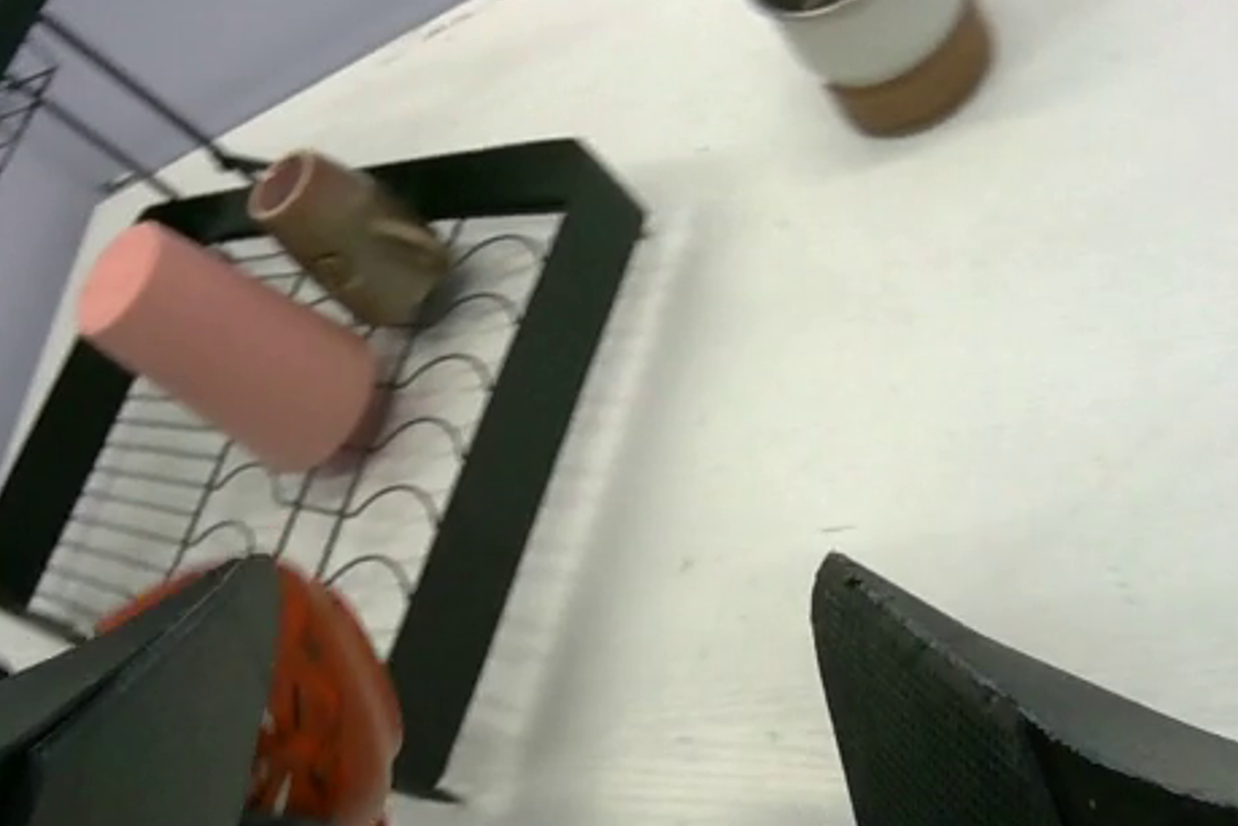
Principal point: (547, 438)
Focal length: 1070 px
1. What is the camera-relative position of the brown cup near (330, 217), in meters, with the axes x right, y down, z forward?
[-0.105, -0.107, 0.513]
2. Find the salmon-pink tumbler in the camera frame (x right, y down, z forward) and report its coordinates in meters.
[-0.138, -0.036, 0.496]
